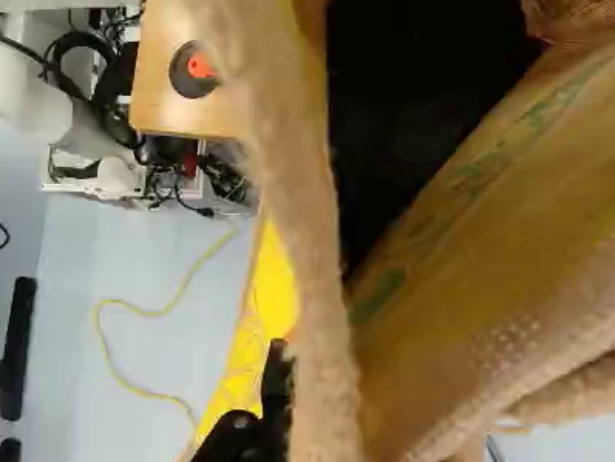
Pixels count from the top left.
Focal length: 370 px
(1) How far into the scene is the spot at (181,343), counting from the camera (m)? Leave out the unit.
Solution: 1.366
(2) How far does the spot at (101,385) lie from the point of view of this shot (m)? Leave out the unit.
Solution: 1.433
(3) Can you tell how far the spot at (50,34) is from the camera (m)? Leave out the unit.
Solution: 0.898
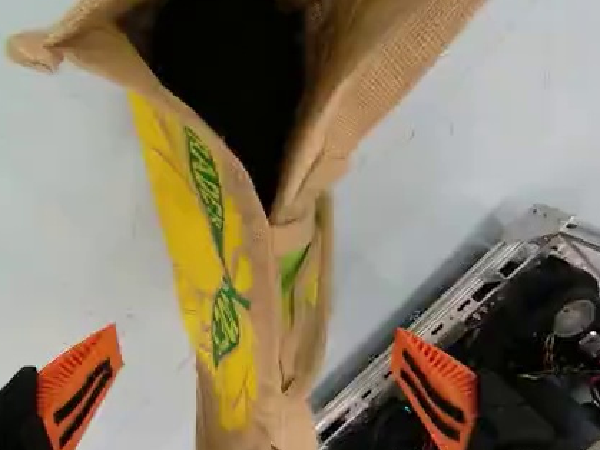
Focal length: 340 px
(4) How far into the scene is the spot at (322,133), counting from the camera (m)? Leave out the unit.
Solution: 0.188
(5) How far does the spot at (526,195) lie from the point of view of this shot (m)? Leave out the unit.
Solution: 0.561
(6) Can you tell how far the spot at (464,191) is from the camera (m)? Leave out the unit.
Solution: 0.540
